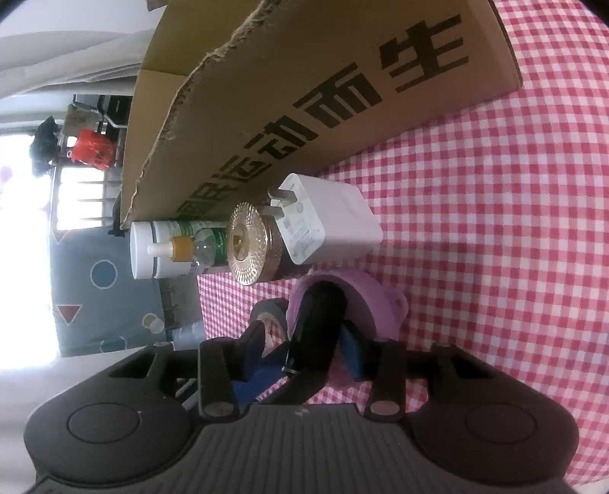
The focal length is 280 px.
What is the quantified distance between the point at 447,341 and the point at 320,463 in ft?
0.355

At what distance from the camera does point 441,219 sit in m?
0.124

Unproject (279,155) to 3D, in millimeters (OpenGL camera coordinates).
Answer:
(-12, 56, -144)

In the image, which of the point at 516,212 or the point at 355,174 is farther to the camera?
the point at 355,174

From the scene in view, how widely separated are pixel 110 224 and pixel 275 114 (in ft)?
7.330

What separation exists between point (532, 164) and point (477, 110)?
37mm

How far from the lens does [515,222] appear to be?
0.096 metres

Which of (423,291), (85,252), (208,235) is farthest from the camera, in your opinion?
(85,252)

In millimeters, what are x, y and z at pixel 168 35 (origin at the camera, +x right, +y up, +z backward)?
(-145, 243, -209)

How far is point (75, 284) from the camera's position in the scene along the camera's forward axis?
1.522 m

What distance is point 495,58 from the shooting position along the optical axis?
2.48 inches

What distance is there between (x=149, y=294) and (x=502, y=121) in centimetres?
221.6

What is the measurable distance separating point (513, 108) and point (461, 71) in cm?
3.8

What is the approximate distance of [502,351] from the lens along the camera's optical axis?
0.332ft

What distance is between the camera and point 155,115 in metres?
0.261

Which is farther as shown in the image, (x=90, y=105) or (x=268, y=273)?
(x=90, y=105)

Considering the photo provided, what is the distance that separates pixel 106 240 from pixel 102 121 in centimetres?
88.0

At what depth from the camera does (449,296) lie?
12.3cm

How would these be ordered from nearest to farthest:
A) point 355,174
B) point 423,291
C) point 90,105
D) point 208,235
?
1. point 423,291
2. point 355,174
3. point 208,235
4. point 90,105

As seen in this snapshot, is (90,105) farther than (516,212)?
Yes

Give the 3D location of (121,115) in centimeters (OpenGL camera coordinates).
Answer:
(-98.2, 78.5, -117.2)

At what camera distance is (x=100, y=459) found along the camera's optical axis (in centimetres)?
3.4

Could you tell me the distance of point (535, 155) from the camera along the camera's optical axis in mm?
84
